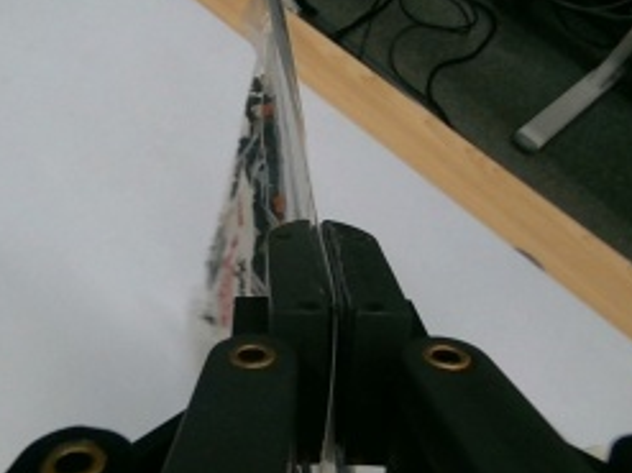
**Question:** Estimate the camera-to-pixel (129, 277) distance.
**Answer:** 36.2 centimetres.

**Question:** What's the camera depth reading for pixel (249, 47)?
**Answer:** 49.6 centimetres.

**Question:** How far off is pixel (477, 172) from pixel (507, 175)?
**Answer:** 2.9 centimetres.

